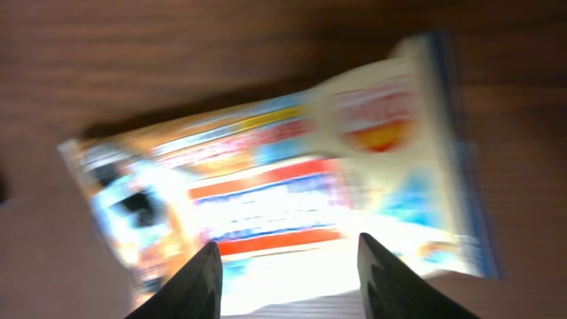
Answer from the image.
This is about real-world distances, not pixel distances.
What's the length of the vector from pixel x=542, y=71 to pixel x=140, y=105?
It's about 23.8 centimeters.

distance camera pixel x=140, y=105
About 18.2 centimeters.

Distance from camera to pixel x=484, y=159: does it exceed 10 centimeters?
yes

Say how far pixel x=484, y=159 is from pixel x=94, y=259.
It's about 26.2 centimeters.

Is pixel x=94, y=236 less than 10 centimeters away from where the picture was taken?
no

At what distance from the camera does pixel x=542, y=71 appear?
Its depth is about 15.9 centimeters.

